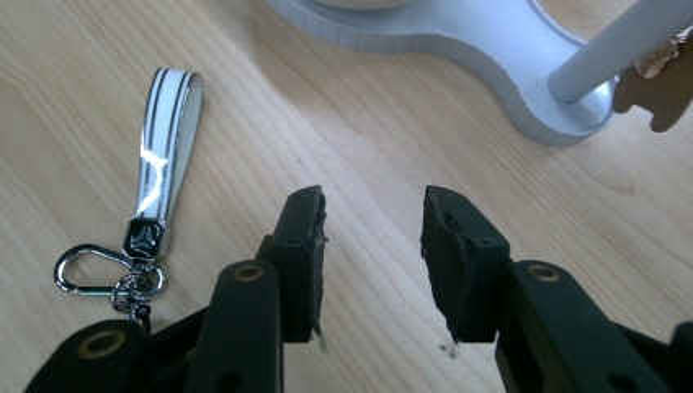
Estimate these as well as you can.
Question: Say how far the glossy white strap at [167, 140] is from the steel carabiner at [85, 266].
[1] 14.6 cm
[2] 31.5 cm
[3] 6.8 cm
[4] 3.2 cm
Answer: 3

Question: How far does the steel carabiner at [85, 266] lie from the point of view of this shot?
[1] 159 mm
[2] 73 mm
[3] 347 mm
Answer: 1

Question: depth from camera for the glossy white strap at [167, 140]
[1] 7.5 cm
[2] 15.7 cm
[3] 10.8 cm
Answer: 2

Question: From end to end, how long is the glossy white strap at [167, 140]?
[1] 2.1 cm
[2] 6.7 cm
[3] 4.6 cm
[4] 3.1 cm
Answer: 2

